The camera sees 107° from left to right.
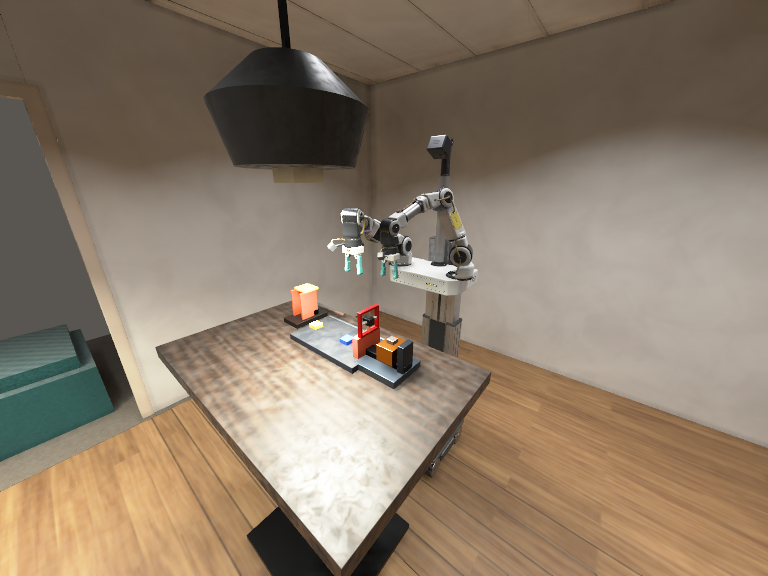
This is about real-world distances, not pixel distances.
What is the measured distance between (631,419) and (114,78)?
4.14 metres

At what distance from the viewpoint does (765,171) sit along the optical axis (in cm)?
163.1

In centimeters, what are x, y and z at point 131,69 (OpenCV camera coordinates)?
(-152.0, -131.6, 170.5)

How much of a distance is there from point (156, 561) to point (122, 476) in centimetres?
66.3

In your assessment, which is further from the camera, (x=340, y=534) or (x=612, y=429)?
(x=612, y=429)

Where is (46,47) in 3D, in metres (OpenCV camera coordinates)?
(-1.736, -1.237, 1.456)

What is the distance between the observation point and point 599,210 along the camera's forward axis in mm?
2153

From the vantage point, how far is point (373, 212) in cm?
357.7

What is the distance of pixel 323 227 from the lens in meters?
3.07

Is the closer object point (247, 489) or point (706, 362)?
point (247, 489)

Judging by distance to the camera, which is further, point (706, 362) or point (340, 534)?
point (706, 362)

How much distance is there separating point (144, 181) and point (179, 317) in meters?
0.99

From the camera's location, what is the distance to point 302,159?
643mm

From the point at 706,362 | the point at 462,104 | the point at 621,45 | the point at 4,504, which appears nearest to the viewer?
the point at 4,504

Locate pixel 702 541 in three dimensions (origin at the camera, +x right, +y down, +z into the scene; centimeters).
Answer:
(159.5, 126.9, 141.8)

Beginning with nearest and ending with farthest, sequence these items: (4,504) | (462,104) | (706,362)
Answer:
(4,504), (706,362), (462,104)

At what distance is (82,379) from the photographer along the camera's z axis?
202.9 centimetres

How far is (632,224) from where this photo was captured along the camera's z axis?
2.06 m

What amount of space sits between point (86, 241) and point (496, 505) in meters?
2.85

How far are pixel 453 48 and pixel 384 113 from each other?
3.261 ft

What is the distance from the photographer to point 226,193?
7.403 feet

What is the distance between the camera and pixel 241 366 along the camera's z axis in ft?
3.40

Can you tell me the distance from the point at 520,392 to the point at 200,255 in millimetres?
2855
